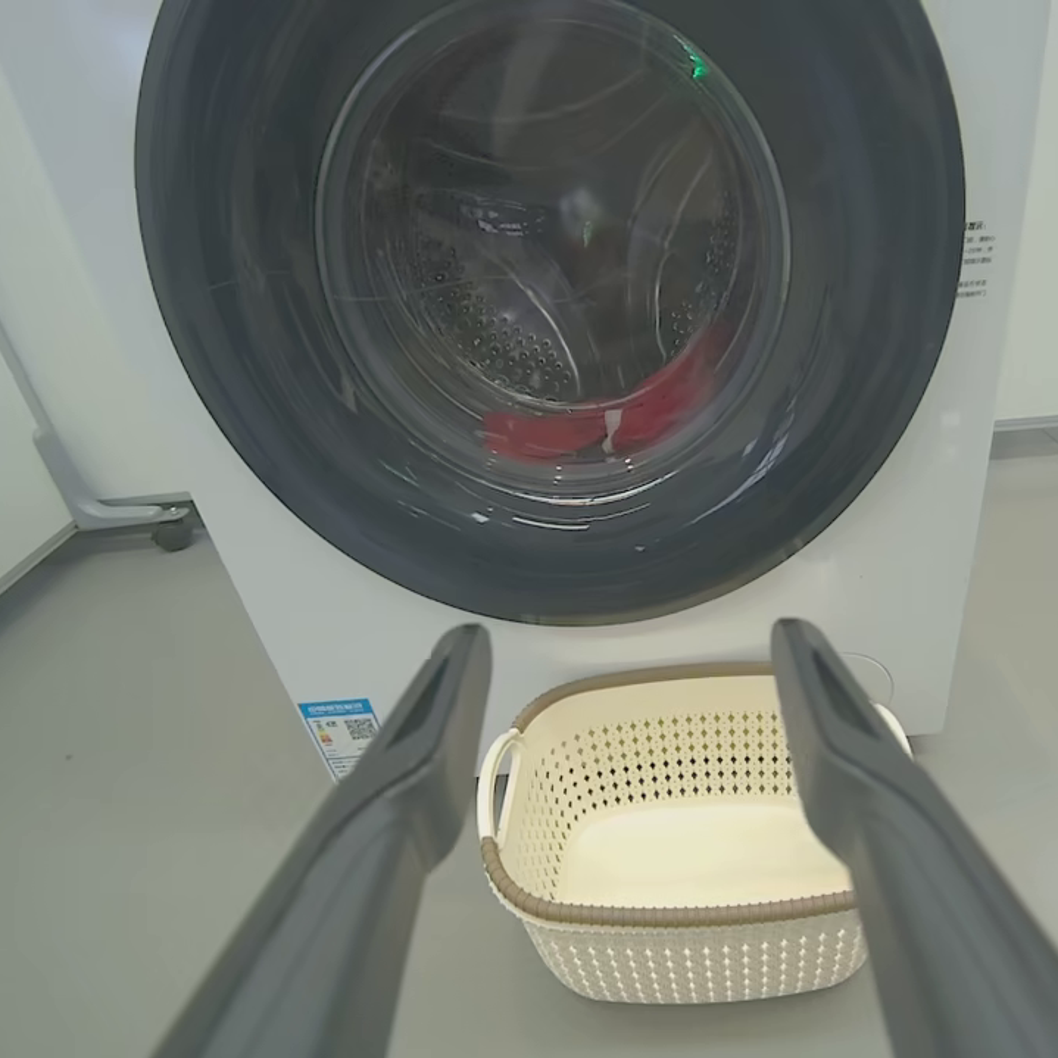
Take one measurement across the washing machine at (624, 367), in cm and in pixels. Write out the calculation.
Physical size ≈ 54.4 cm
Opposite edges: (139, 367), (998, 367)
Size in pixels = 998 - 139 = 859 px
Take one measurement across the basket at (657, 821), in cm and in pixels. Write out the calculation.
Physical size ≈ 23.1 cm
Opposite edges: (628, 675), (694, 1002)
Size in pixels = √((694 - 628)² + (1002 - 675)²) = 334 px
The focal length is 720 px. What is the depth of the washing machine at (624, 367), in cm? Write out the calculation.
Distance from the camera = focal length × physical size / size in pixels = 720 × 54.4 / 859 = 45.6 cm
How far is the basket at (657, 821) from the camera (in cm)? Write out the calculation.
Distance from the camera = focal length × physical size / size in pixels = 720 × 23.1 / 334 = 49.8 cm
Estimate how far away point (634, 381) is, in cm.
50.4
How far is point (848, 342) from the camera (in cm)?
42.7
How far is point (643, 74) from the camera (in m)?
0.396
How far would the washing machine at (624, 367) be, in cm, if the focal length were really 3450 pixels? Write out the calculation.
Distance from the camera = focal length × physical size / size in pixels = 3450 × 54.4 / 859 = 218.5 cm
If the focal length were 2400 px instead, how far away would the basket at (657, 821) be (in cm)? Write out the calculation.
Distance from the camera = focal length × physical size / size in pixels = 2400 × 23.1 / 334 = 166.0 cm
